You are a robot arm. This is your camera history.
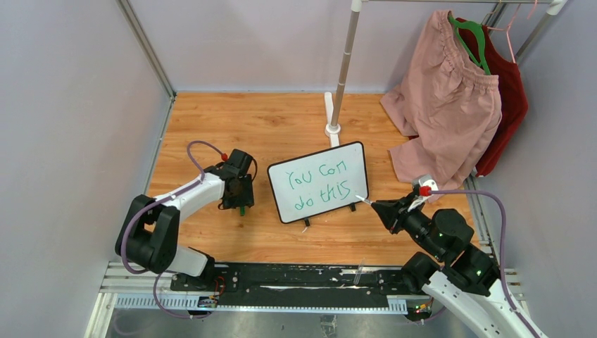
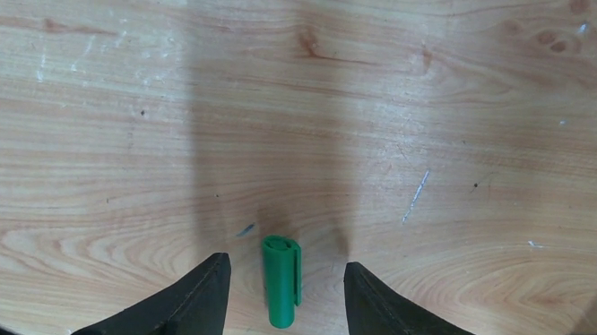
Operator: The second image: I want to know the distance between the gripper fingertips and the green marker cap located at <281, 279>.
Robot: about 0.005m
